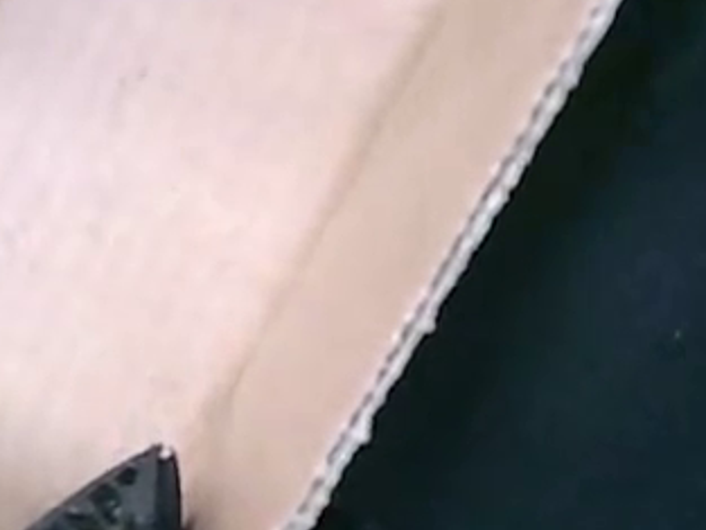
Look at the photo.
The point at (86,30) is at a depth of 136 mm.
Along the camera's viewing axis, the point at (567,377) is 145 mm out.
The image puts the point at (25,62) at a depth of 137 mm.
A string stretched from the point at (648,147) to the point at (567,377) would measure 33 mm.
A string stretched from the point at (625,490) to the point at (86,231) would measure 84 mm.
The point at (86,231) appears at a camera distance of 140 mm.
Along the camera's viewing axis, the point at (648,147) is 141 mm out.
